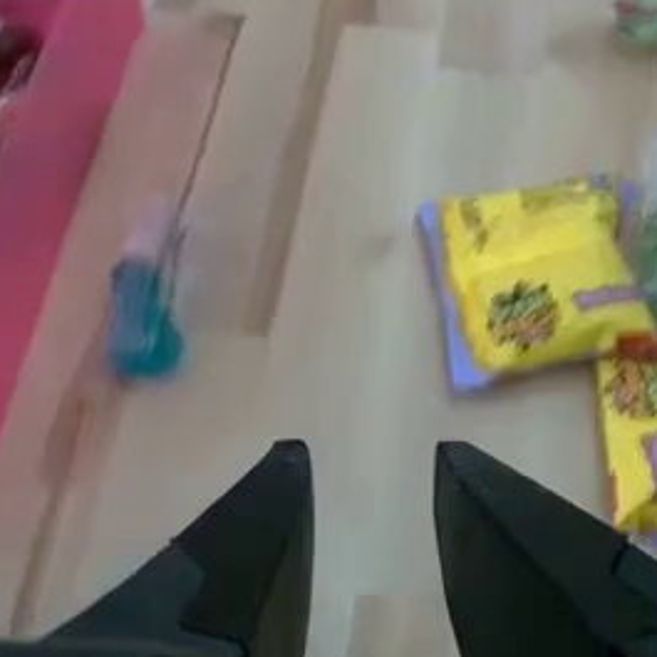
The breadth of the yellow candy packet at (546, 291) is about 5.7 cm.
The camera sees the yellow candy packet at (546, 291) at a depth of 26.4 cm.
